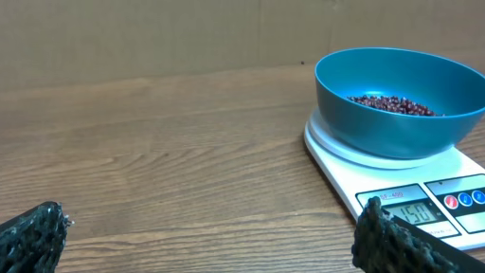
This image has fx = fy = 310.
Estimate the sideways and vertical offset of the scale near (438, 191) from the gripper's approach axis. right: 21.5 centimetres, then down: 12.6 centimetres
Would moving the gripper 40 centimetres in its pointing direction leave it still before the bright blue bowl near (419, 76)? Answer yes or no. no
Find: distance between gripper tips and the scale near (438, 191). 29.6 centimetres
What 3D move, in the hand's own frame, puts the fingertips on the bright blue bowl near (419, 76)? right: 25.2 centimetres, then down: 5.6 centimetres, then forward: 28.9 centimetres
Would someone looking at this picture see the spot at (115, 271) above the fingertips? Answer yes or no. no
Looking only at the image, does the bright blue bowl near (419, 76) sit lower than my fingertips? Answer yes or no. no
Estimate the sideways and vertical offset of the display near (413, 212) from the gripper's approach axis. right: 18.0 centimetres, then down: 13.2 centimetres
